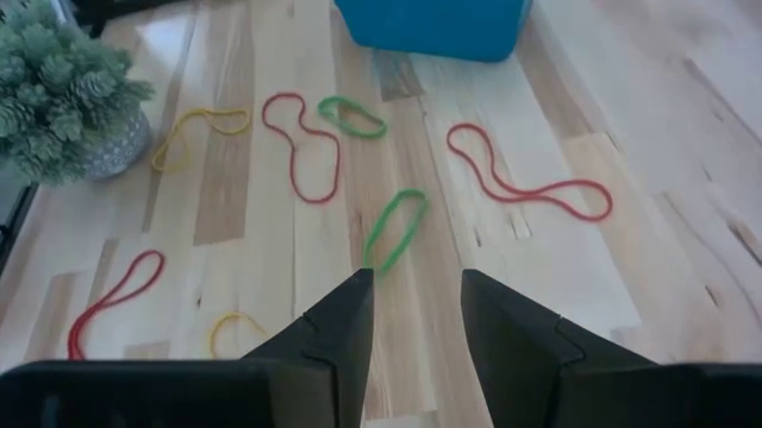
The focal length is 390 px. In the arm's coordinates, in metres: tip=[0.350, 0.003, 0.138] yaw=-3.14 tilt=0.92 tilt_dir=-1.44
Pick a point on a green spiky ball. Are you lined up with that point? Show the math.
Green spiky ball: at (60, 101)
Spot straight below the gripper: (441, 373)
Offset right in the image ≈ -0.268 m
Offset up in the image ≈ 0.181 m
Image right, in the arm's axes = (cos(yaw), sin(yaw)) = (cos(-3.14), sin(-3.14)) = (-1.000, -0.002)
Image up, in the arm's axes = (-sin(yaw), cos(yaw)) = (0.002, -1.000)
Move = offset right × image right + offset up × image up = -0.268 × (-1.000, -0.002) + 0.181 × (0.002, -1.000) = (0.268, -0.180) m
New position = tip + move = (0.350, 0.003) + (0.268, -0.180) = (0.618, -0.177) m
Length of the move = √(0.268² + (-0.180)²) = 0.323 m
Lined up (within 0.02 m)? 0.323 ≥ 0.02, so no
